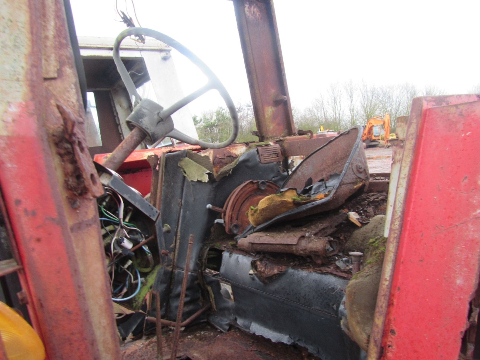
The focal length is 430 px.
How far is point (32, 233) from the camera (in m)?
0.732
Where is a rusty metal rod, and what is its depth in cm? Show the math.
Location: (183, 323)
Edges: (149, 322), (209, 307)
Size in the image = √((209 − 149)² + (322 − 307)²) = 62 px
Actual size ≈ 23.3 cm
Distance from the camera = focal length × actual size / size in the image = 430 × 23.3 / 62 = 161.6 cm
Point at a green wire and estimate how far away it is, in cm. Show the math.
Location: (115, 218)
Edges: (100, 208), (137, 228)
Size in the image = √((137 − 100)² + (228 − 208)²) = 42 px
Actual size ≈ 12.8 cm
Distance from the camera = focal length × actual size / size in the image = 430 × 12.8 / 42 = 131.0 cm
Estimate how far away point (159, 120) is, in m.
1.293
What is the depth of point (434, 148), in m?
0.860
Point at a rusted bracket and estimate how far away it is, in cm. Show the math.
Location: (80, 151)
Edges: (58, 102), (97, 197)
Size in the image = √((97 − 58)² + (197 − 102)²) = 103 px
Actual size ≈ 18.0 cm
Distance from the camera = focal length × actual size / size in the image = 430 × 18.0 / 103 = 75.1 cm
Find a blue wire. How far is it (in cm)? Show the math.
Location: (134, 293)
Edges: (122, 301), (139, 273)
Size in the image = √((139 − 122)² + (301 − 273)²) = 33 px
Actual size ≈ 10.6 cm
Distance from the camera = focal length × actual size / size in the image = 430 × 10.6 / 33 = 138.1 cm
